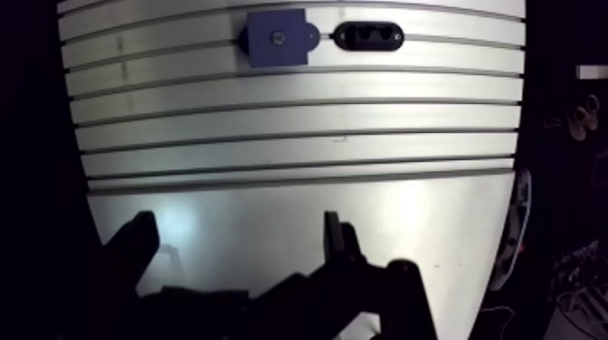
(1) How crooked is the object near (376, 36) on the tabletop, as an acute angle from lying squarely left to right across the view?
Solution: Around 4°.
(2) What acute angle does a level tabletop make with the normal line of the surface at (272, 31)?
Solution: Around 87°.
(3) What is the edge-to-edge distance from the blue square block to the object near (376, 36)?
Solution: Around 1.6 centimetres.
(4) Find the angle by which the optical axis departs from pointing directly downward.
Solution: Around 19°.
